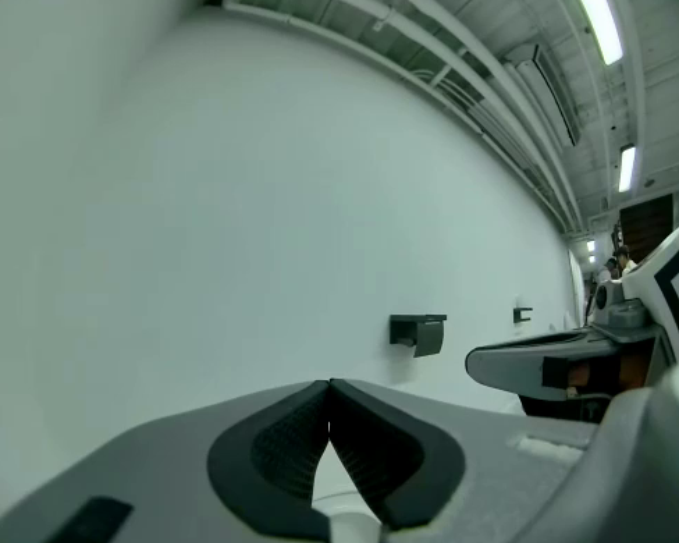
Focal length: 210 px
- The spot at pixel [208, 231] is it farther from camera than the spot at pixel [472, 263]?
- no
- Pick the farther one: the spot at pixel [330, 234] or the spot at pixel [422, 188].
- the spot at pixel [422, 188]
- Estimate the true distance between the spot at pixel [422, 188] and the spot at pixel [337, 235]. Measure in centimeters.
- 51.1 centimeters
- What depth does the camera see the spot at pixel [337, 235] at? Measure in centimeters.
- 62.8 centimeters
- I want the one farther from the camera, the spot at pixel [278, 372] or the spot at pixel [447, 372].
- the spot at pixel [447, 372]
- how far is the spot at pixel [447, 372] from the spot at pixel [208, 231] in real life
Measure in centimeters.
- 96.9 centimeters
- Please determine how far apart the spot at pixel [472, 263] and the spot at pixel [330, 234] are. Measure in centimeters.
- 76.8 centimeters
